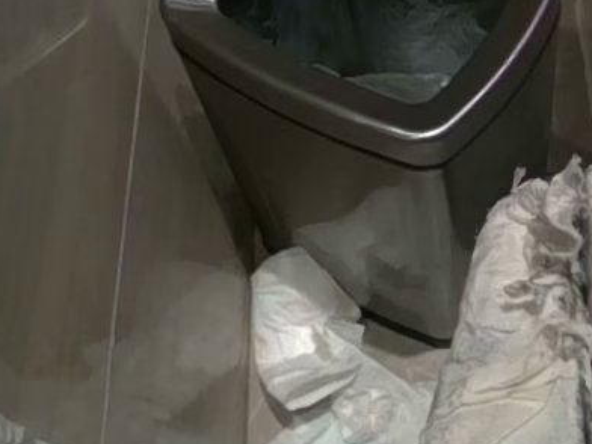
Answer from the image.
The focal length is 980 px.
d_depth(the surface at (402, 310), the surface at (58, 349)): 12.2 inches
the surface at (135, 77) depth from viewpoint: 26.5 inches
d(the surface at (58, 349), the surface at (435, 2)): 14.8 inches
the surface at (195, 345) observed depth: 27.8 inches
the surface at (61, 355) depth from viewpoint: 19.5 inches
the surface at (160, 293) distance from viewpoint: 25.7 inches
